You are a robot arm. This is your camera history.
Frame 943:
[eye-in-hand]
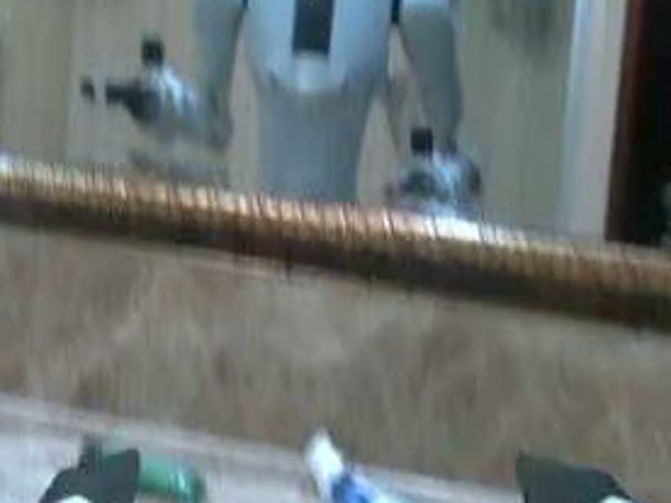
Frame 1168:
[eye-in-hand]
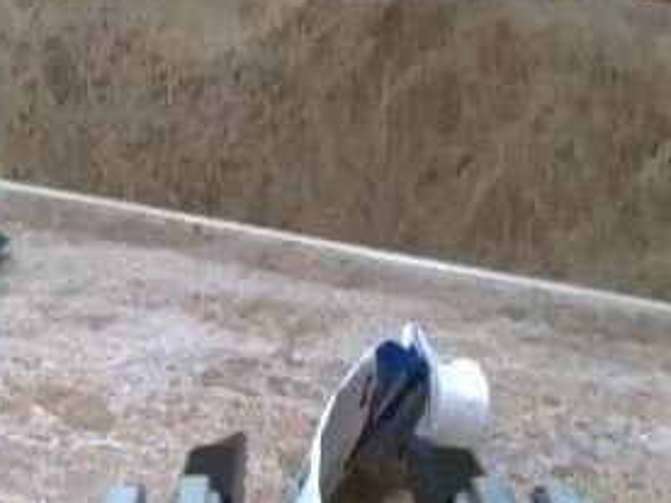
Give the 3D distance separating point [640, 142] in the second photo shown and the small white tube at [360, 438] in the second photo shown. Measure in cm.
23 cm
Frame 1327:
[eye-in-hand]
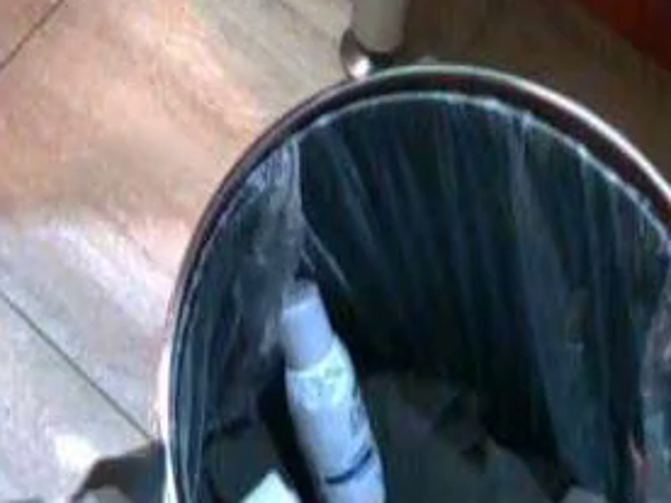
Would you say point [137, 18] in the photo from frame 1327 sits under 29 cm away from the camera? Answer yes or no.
no
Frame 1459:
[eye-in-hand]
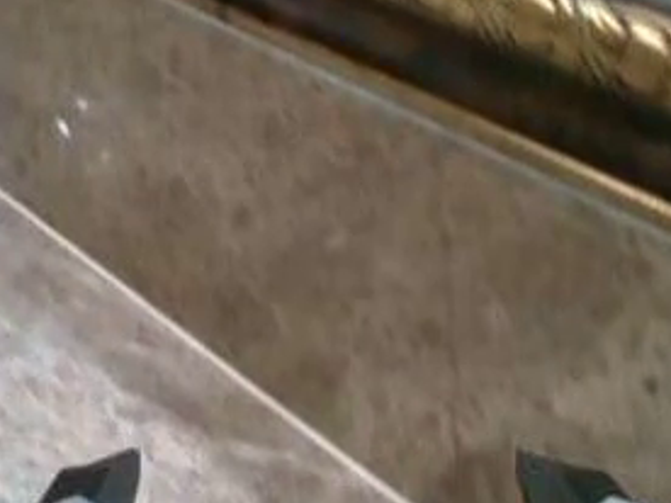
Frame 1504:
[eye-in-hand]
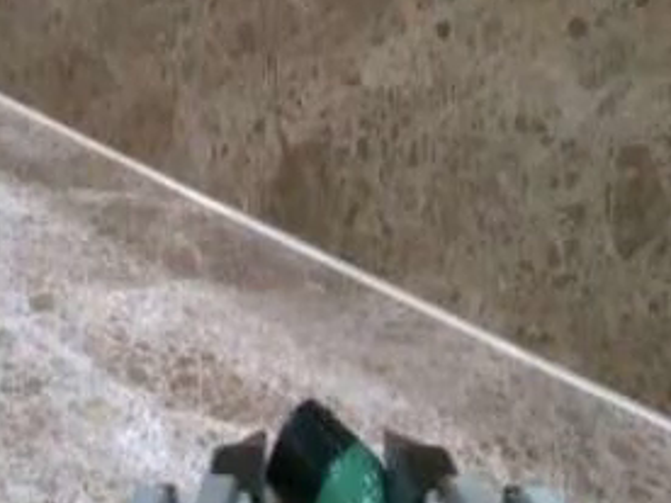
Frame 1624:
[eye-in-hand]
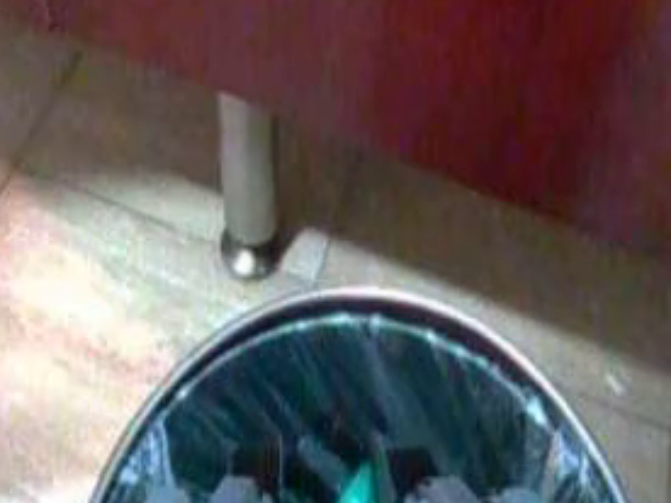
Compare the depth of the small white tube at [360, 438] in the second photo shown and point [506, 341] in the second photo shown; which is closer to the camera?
the small white tube at [360, 438] in the second photo shown
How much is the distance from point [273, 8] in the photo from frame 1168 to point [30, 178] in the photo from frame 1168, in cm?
17 cm
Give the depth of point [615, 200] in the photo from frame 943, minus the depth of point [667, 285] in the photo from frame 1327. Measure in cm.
139 cm
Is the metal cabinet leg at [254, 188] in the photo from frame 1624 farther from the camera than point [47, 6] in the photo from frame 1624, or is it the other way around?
the metal cabinet leg at [254, 188] in the photo from frame 1624
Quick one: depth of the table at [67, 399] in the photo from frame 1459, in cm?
34 cm
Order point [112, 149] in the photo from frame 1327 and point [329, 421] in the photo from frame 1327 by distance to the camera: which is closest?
point [329, 421] in the photo from frame 1327
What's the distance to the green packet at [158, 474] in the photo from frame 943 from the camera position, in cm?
62 cm
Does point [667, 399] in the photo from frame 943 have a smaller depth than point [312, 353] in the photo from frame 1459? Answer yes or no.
no
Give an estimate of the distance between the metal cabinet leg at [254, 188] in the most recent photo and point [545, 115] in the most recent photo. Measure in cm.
28 cm
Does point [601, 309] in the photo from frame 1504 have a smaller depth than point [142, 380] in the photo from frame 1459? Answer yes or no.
yes
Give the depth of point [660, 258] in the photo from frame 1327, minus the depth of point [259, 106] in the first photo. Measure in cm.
-121 cm
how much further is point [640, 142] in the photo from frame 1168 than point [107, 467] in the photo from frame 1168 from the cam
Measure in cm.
16 cm
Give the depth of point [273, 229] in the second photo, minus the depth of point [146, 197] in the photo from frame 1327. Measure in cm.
-17 cm
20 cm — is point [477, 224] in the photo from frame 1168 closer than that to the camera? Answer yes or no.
no
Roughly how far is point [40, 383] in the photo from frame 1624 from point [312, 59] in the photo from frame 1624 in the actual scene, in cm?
33 cm
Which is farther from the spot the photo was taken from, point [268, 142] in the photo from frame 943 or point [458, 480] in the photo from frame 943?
point [268, 142] in the photo from frame 943
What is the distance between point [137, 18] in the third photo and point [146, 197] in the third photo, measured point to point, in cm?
14 cm
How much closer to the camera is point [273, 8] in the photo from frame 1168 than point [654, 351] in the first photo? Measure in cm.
25 cm
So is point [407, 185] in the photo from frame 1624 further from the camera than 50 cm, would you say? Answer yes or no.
yes
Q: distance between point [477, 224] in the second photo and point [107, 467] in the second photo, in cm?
25 cm
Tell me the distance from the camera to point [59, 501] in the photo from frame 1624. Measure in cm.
60 cm
